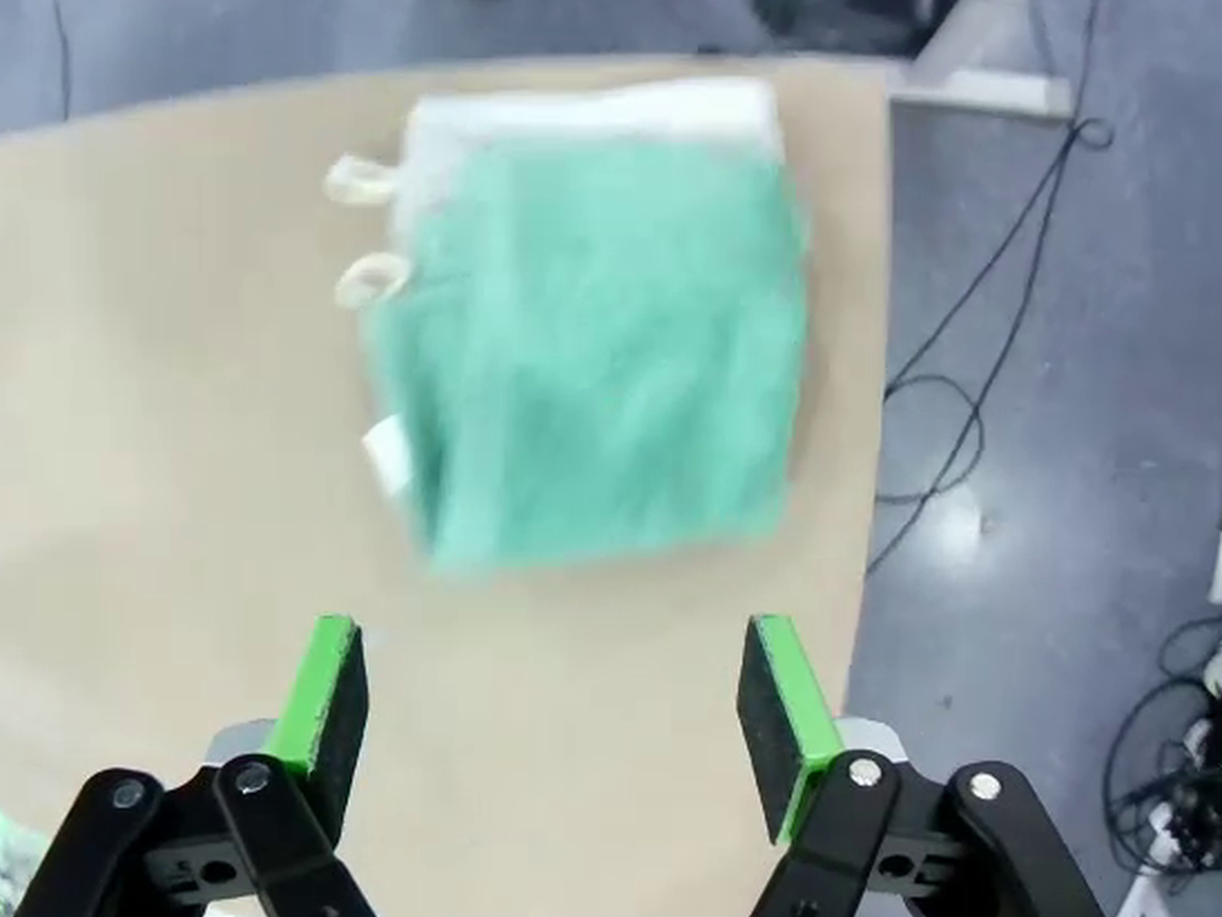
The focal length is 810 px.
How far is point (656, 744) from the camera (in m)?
0.42
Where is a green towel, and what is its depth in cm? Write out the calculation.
Location: (585, 358)
Endpoints: (372, 360), (804, 345)
Apparent span = √((804 - 372)² + (360 - 345)²) = 432 px
Real span ≈ 18.3 cm
Distance from the camera = focal length · real span / apparent span = 810 · 18.3 / 432 = 34.3 cm
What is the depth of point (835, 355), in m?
0.37
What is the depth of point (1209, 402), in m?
1.03
